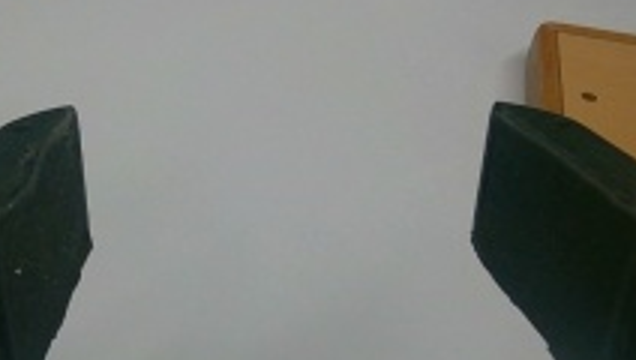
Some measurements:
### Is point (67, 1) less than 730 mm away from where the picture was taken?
Yes.

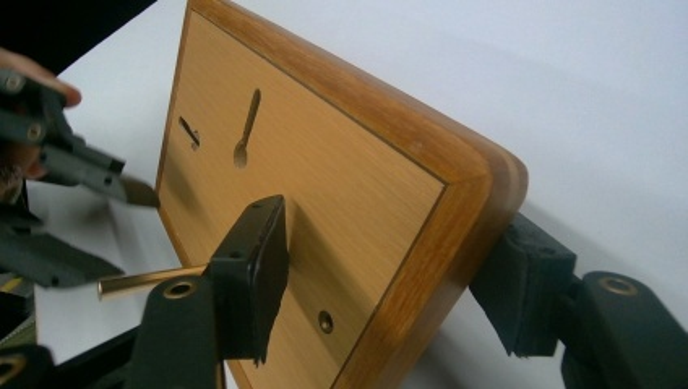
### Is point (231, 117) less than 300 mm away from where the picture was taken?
Yes.

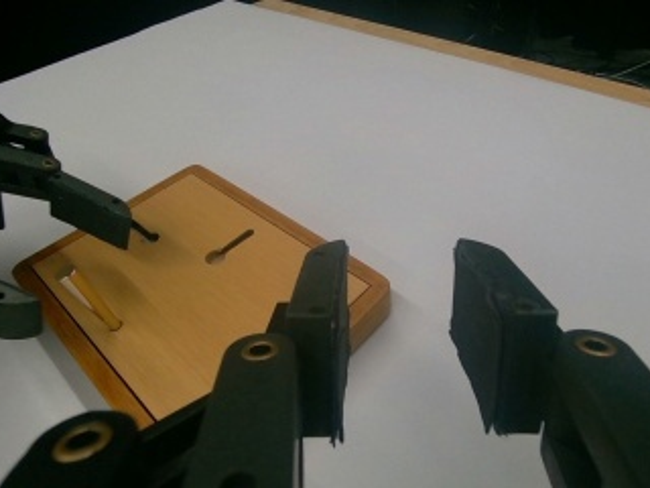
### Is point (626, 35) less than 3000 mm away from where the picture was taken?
Yes.

